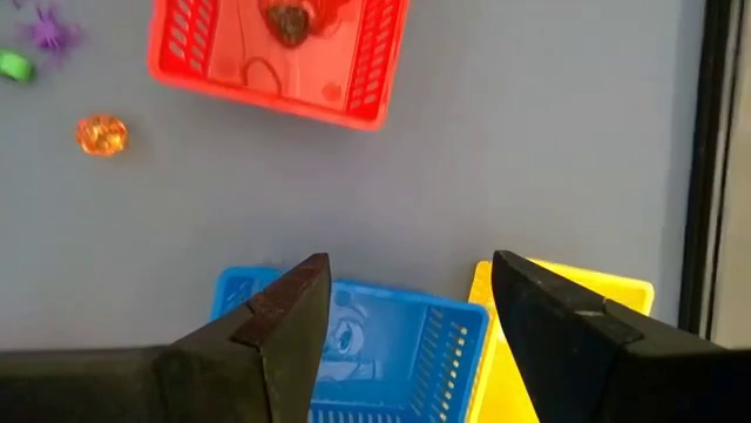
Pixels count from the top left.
The yellow basket at pixel (x=507, y=382) would fall on which page of a book spread, right or left, if the image is printed as-is?
Options: left | right
right
If the photo were rotated a quarter turn clockwise, would the yellow basket at pixel (x=507, y=382) end up nearer the top or bottom?
Options: top | bottom
bottom
